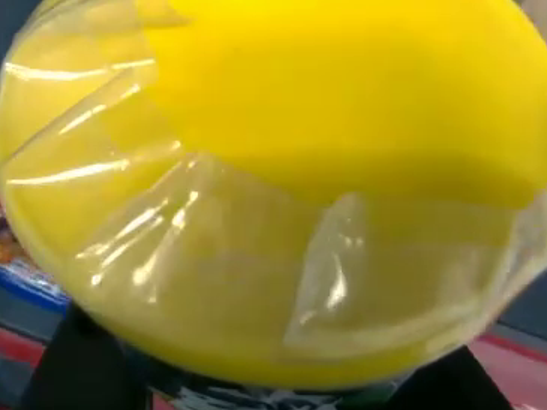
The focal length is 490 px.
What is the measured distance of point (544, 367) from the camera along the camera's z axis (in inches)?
11.54

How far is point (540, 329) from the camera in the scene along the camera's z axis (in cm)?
29.1

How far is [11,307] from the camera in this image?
0.598 metres

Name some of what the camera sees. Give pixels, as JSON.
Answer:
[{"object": "yellow-lidded can", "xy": [295, 133]}]

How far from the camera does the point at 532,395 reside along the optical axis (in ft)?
1.002

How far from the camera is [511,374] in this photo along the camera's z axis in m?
0.299
